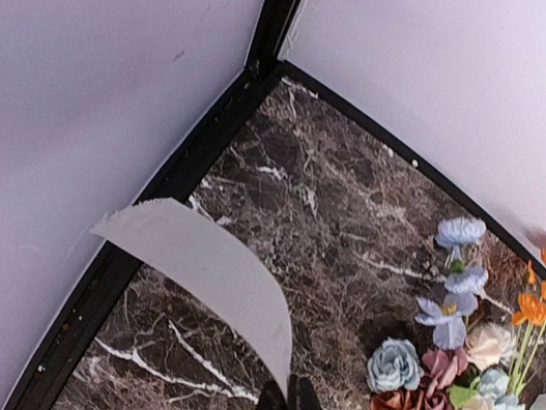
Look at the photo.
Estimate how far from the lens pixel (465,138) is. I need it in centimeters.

Roughly 37 centimeters.

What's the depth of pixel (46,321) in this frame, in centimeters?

About 28 centimeters from the camera.

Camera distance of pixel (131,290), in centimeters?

About 30 centimeters.

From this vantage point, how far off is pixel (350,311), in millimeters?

343 millimeters.

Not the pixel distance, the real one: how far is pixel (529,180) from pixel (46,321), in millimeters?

Around 548 millimeters, point to point.

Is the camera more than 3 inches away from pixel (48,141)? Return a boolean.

true

